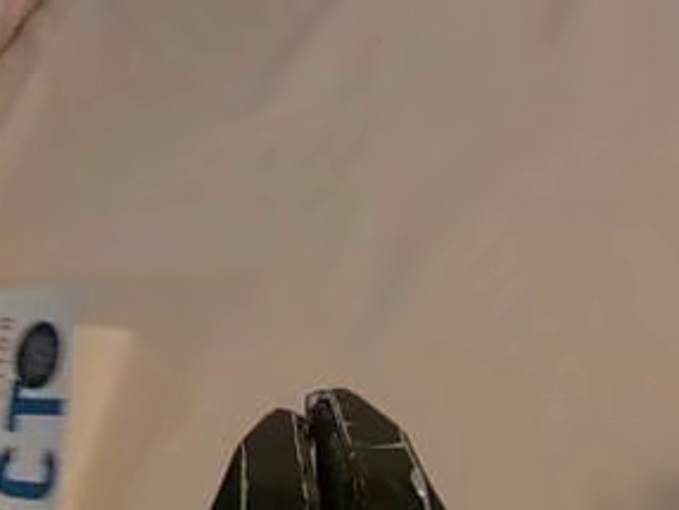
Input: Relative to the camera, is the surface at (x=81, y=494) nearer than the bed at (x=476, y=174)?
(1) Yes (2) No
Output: 1
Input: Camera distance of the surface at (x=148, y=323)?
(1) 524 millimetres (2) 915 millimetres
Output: 1
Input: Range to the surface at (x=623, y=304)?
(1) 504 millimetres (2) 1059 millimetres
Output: 1
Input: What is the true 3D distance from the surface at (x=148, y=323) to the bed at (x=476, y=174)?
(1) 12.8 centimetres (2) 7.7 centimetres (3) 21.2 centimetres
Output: 3
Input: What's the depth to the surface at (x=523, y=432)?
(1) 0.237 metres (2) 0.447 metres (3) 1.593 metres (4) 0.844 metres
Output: 2
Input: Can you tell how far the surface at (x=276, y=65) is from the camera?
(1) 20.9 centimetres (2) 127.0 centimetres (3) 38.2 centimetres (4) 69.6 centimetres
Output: 4
